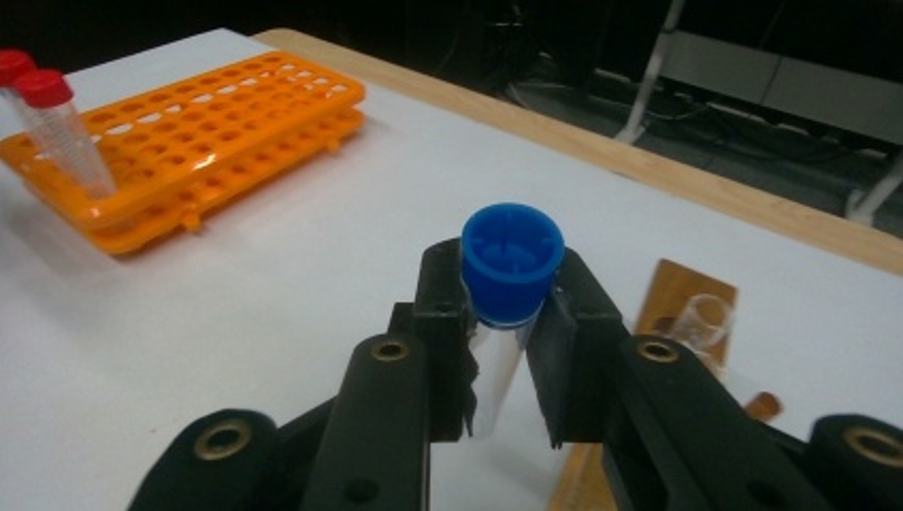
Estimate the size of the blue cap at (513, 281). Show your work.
Real size ≈ 2.3 cm
Edges: (513, 205), (513, 324)
Size in pixels = 324 - 205 = 119 px
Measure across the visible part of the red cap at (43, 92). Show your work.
Real size ≈ 1.8 cm
Edges: (43, 71), (43, 107)
Size in pixels = 107 - 71 = 36 px
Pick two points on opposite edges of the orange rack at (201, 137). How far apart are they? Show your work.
Real size ≈ 23.3 cm
Edges: (47, 201), (361, 99)
Size in pixels = √((361 - 47)² + (201 - 99)²) = 330 px
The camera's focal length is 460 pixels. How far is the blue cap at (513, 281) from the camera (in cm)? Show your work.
Depth = focal length · real size / size in pixels = 460 · 2.3 / 119 = 8.9 cm
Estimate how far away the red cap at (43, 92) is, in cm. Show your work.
Depth = focal length · real size / size in pixels = 460 · 1.8 / 36 = 23.0 cm
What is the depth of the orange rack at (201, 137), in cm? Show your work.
Depth = focal length · real size / size in pixels = 460 · 23.3 / 330 = 32.5 cm
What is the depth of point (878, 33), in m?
1.41
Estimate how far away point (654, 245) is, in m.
0.35
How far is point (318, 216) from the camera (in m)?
0.35
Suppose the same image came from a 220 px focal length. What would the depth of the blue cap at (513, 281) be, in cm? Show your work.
Depth = focal length · real size / size in pixels = 220 · 2.3 / 119 = 4.3 cm
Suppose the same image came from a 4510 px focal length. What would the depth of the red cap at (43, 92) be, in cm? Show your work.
Depth = focal length · real size / size in pixels = 4510 · 1.8 / 36 = 225.5 cm
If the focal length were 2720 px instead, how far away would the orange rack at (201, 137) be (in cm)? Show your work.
Depth = focal length · real size / size in pixels = 2720 · 23.3 / 330 = 192.0 cm
